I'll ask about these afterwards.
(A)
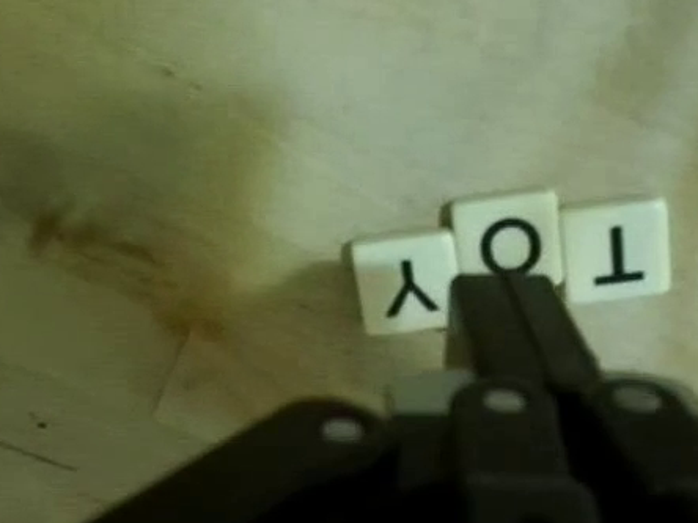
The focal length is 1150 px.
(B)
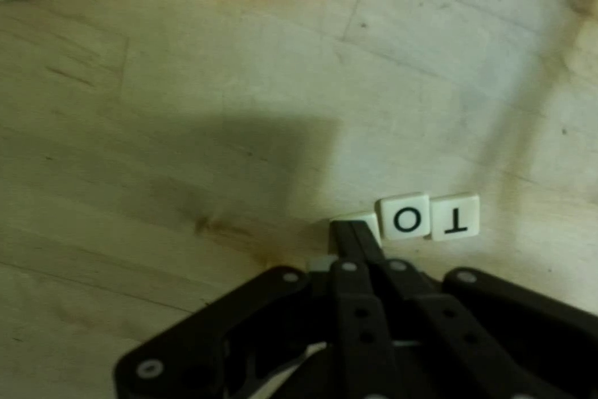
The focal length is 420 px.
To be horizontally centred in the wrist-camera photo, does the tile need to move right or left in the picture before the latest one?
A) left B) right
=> A
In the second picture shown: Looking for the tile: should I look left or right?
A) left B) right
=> B
